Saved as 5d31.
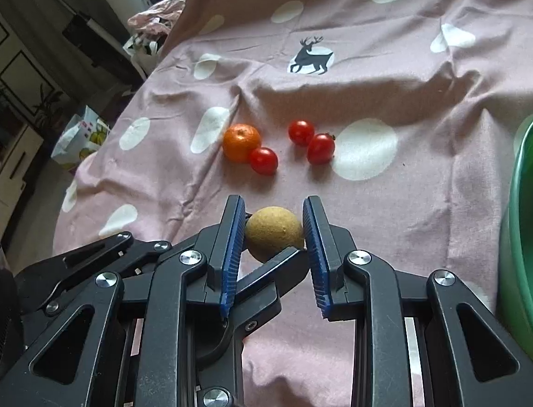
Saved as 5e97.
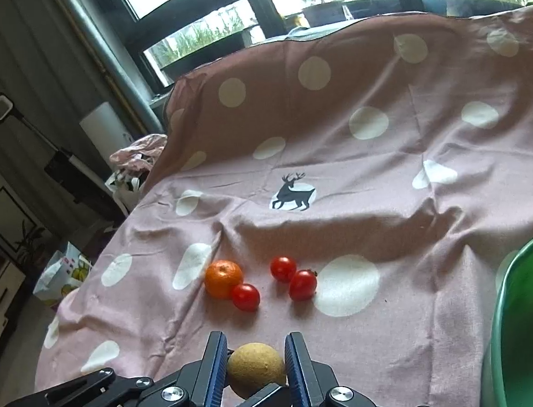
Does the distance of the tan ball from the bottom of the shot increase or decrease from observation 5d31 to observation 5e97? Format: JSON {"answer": "decrease"}
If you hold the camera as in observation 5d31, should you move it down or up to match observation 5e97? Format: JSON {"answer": "up"}
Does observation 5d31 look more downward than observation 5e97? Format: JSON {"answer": "yes"}
